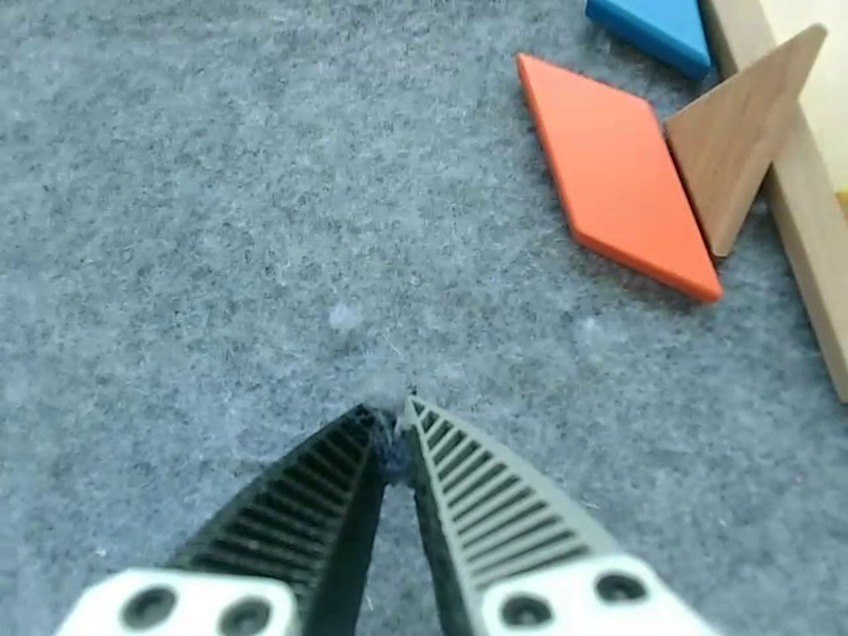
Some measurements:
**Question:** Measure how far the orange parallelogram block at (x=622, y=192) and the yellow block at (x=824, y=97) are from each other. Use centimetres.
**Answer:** ~5.2 cm

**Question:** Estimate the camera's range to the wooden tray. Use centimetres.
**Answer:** ~13.1 cm

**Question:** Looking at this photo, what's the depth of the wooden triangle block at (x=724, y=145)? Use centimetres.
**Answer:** ~13.4 cm

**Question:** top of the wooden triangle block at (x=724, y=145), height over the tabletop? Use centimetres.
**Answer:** ~2.5 cm

